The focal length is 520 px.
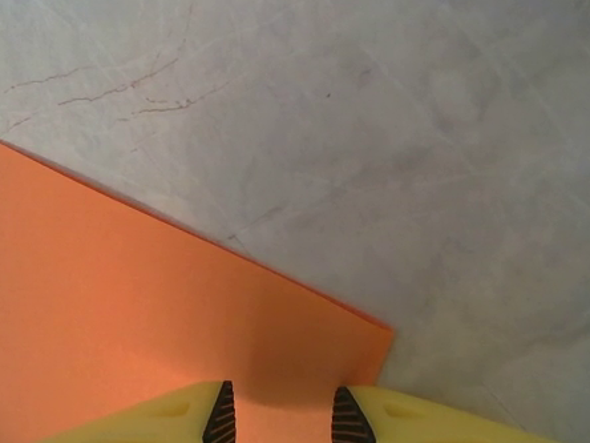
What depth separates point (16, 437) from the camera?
5.56 inches

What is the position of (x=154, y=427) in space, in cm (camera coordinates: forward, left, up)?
(7.2, 1.9, -2.9)

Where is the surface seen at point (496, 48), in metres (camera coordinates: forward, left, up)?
(0.065, -0.025, 0.021)

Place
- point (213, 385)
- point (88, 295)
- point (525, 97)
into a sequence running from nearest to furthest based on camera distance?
1. point (525, 97)
2. point (213, 385)
3. point (88, 295)

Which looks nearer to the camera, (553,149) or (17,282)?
(553,149)

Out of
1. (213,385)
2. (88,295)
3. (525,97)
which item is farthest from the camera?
(88,295)

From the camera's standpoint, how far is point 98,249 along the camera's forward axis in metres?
0.104

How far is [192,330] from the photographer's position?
10.1cm

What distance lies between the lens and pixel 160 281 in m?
0.100

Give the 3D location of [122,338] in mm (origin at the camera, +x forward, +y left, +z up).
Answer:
(110, 36, -25)

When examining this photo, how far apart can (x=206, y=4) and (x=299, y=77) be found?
0.061 feet

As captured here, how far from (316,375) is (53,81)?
0.237 feet

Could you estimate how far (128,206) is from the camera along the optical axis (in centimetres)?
9.8

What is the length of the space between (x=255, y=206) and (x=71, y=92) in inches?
1.64

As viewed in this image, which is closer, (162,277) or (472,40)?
(472,40)

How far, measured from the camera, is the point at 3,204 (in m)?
0.112

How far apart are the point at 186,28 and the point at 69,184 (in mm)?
42

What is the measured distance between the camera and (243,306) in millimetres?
94

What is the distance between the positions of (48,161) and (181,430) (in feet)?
0.201

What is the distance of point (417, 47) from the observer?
0.068m

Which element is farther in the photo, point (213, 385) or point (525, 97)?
point (213, 385)

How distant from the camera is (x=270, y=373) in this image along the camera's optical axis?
0.316 ft
